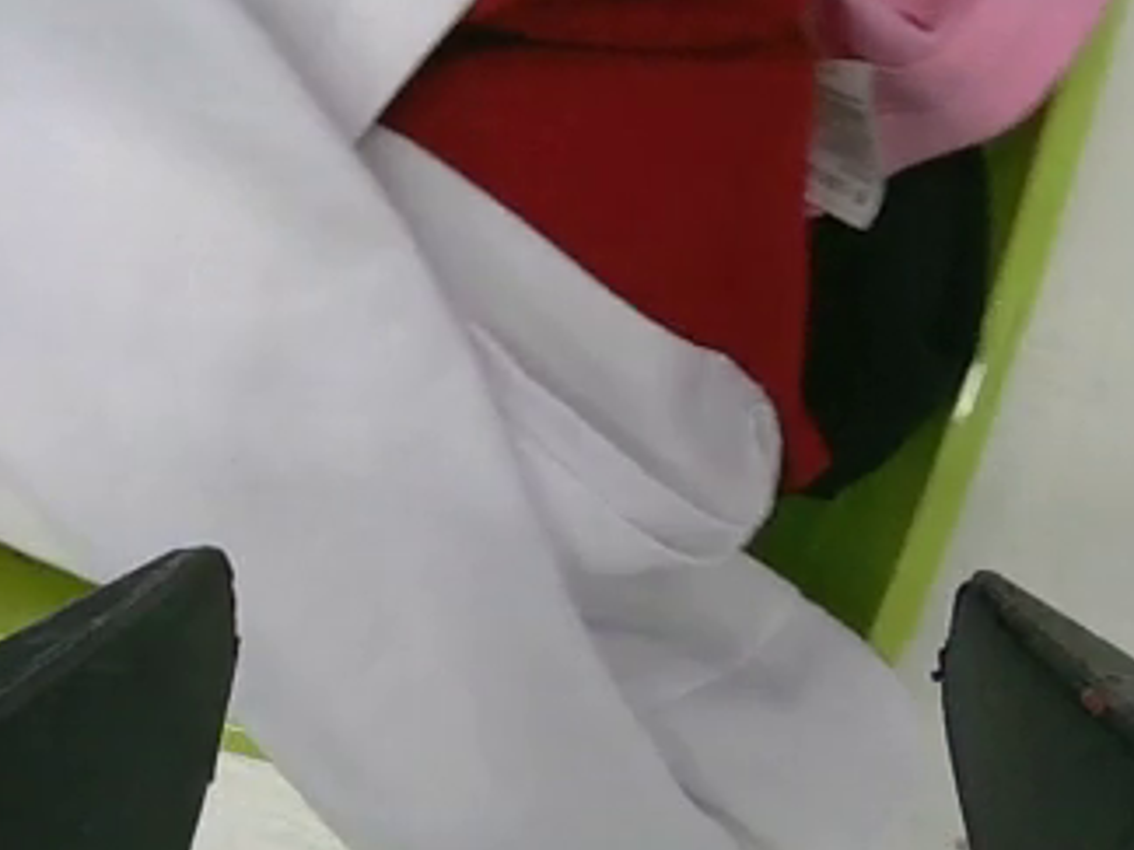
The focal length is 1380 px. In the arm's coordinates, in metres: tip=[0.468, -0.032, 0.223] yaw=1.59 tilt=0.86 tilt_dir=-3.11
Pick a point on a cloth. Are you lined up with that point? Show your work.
Cloth: pixel (624, 85)
Spot straight below the gripper: (614, 521)
Offset right in the picture ≈ 0.001 m
Offset up in the picture ≈ 0.072 m
Picture right, in the arm's axes = (cos(yaw), sin(yaw)) = (cos(1.59), sin(1.59)) = (-0.019, 1.000)
Picture up, in the arm's axes = (-sin(yaw), cos(yaw)) = (-1.000, -0.019)
Move = offset right × picture right + offset up × picture up = 0.001 × (-0.019, 1.000) + 0.072 × (-1.000, -0.019) = (-0.072, 0.000) m
New position = tip + move = (0.468, -0.032) + (-0.072, 0.000) = (0.396, -0.032) m
Distance to move = √((-0.072)² + 0.000²) = 0.072 m
Lined up (within 0.02 m)? 0.072 ≥ 0.02, so no
